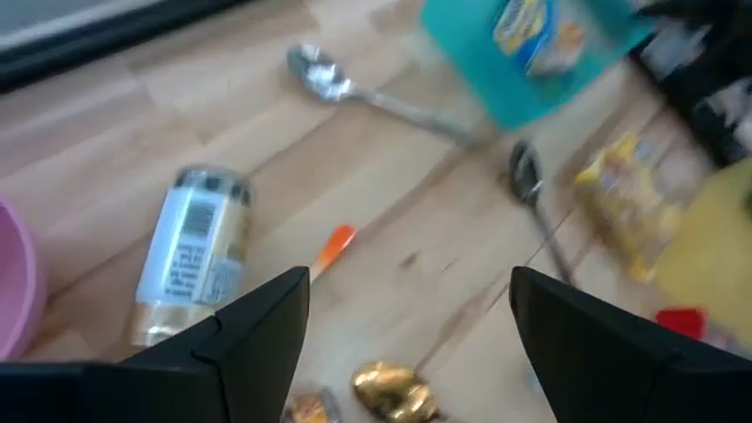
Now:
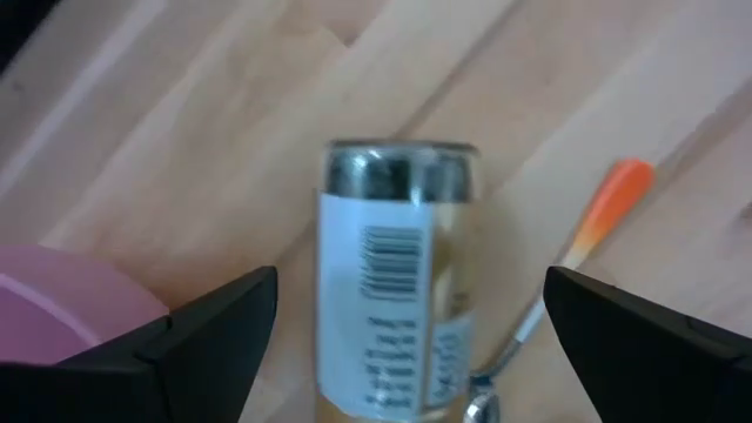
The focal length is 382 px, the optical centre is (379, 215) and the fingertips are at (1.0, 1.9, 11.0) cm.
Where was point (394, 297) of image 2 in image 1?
[194, 233]
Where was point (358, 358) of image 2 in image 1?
[167, 268]
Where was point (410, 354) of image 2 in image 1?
[197, 266]
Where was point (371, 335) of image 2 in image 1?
[178, 254]
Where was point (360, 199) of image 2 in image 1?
[190, 187]
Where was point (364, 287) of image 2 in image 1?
[180, 228]
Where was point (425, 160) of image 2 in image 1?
[227, 179]
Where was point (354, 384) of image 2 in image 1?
[160, 284]
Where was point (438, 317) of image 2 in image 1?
[218, 252]
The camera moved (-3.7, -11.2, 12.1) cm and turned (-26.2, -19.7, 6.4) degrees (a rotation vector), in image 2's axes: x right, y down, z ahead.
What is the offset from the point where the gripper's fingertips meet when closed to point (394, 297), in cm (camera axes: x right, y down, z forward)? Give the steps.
Same point in image 1: (194, 233)
Lens distortion: small
Without the rotation = (194, 233) rotated by (26.2, 19.7, -6.4) degrees = (325, 69)
Parallax in y = 69 - 297 = -228 px
Pixels from centre = 69 - 215 = -146 px
Depth = (focal length * move down - pixels from centre * move ahead) / parallax = (382 * (-11.2) - (-146) * 12.1) / (-228) = (-4278.4 - (-1766.6)) / (-228) = -2511.8 / (-228) = 11.0 cm
Right of the camera = (x - centre x) * depth / focal length = (394 - 379) * 11.0 / 382 = 0.4 cm
Down from the camera = (y - centre y) * depth / focal length = (297 - 215) * 11.0 / 382 = 2.4 cm
From the fingertips = (right, down, depth) - fingertips = (0.4, 2.4, 11.0) - (1.0, 1.9, 11.0) = (-0.6, 0.5, 0.0) cm
Between the fingers? yes
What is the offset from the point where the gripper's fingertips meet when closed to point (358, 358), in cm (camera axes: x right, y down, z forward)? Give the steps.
Same point in image 1: (167, 268)
Lens distortion: small
Without the rotation = (167, 268) rotated by (26.2, 19.7, -6.4) degrees = (311, 106)
Parallax in y = 106 - 358 = -252 px
Pixels from centre = 106 - 215 = -109 px
Depth = (focal length * move down - pixels from centre * move ahead) / parallax = (382 * (-11.2) - (-109) * 12.1) / (-252) = (-4278.4 - (-1318.9)) / (-252) = -2959.5 / (-252) = 11.7 cm
Right of the camera = (x - centre x) * depth / focal length = (358 - 379) * 11.7 / 382 = -0.6 cm
Down from the camera = (y - centre y) * depth / focal length = (358 - 215) * 11.7 / 382 = 4.4 cm
From the fingertips = (right, down, depth) - fingertips = (-0.6, 4.4, 11.7) - (1.0, 1.9, 11.0) = (-1.6, 2.5, 0.7) cm
Between the fingers? no
